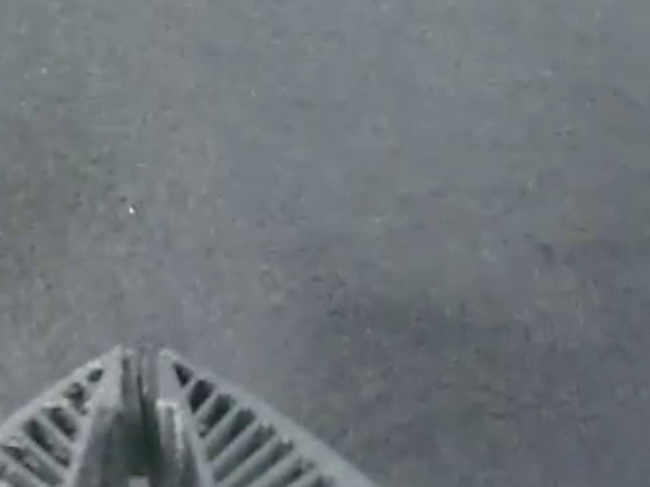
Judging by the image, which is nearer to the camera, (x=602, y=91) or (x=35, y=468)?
(x=35, y=468)

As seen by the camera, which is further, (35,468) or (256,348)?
(256,348)

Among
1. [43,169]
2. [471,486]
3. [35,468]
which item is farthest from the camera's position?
[43,169]

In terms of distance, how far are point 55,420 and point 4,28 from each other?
0.148m

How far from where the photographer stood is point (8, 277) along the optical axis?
200mm

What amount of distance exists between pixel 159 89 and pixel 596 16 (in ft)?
0.363

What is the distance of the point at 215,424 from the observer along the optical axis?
0.397 feet

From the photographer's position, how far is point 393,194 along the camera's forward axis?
21.0 cm

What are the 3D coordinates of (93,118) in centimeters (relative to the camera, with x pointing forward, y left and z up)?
(21.9, 5.9, 3.2)

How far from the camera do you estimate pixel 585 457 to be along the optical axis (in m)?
0.187

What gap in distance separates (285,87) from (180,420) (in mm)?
123

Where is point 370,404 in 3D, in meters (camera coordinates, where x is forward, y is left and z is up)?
(0.189, -0.010, -0.034)

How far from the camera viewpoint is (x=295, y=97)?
0.221 metres

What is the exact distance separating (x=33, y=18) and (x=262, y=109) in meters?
0.070

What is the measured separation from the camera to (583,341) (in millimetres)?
197

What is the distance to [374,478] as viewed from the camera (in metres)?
0.183

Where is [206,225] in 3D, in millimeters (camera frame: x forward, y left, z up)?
(206, 28, 4)

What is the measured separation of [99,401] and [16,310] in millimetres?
87

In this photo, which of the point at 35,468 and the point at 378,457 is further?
the point at 378,457

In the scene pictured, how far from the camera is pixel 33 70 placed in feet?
0.737

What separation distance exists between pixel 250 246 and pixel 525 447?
73mm

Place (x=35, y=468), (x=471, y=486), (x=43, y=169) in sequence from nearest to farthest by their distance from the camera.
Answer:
(x=35, y=468) < (x=471, y=486) < (x=43, y=169)

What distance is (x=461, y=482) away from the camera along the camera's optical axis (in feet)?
0.602
